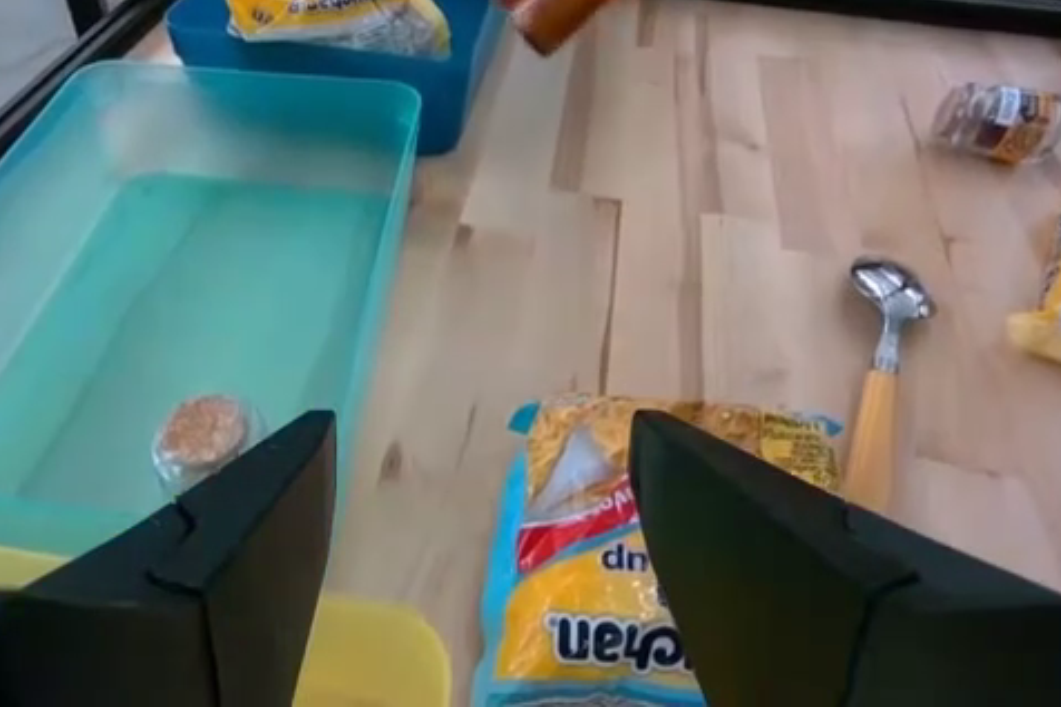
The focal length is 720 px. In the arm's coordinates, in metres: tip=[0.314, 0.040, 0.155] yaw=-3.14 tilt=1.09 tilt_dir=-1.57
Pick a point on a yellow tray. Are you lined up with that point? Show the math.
Yellow tray: pixel (375, 663)
Where the gripper would land if it went straight down: (460, 673)
Gap right in the picture ~ -0.025 m
Gap up in the picture ~ 0.011 m
Picture right, in the arm's axes = (cos(yaw), sin(yaw)) = (cos(-3.14), sin(-3.14)) = (-1.000, -0.002)
Picture up, in the arm's axes = (-sin(yaw), cos(yaw)) = (0.002, -1.000)
Move = gap right * picture right + gap up * picture up = -0.025 * (-1.000, -0.002) + 0.011 * (0.002, -1.000) = (0.025, -0.011) m
Target = tip + move = (0.314, 0.040) + (0.025, -0.011) = (0.339, 0.029) m
Distance to move = sqrt(0.025**2 + (-0.011)**2) = 0.027 m
Lined up (within 0.02 m)? 0.027 >= 0.02, so no
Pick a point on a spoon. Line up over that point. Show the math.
Spoon: pixel (886, 282)
Where the gripper would land if it went straight down: (460, 673)
Gap right in the picture ~ 0.221 m
Gap up in the picture ~ 0.195 m
Picture right, in the arm's axes = (cos(yaw), sin(yaw)) = (cos(-3.14), sin(-3.14)) = (-1.000, -0.002)
Picture up, in the arm's axes = (-sin(yaw), cos(yaw)) = (0.002, -1.000)
Move = gap right * picture right + gap up * picture up = 0.221 * (-1.000, -0.002) + 0.195 * (0.002, -1.000) = (-0.221, -0.195) m
Target = tip + move = (0.314, 0.040) + (-0.221, -0.195) = (0.093, -0.155) m
Distance to move = sqrt((-0.221)**2 + (-0.195)**2) = 0.295 m
Lined up to begin with (within 0.02 m)? 0.295 >= 0.02, so no
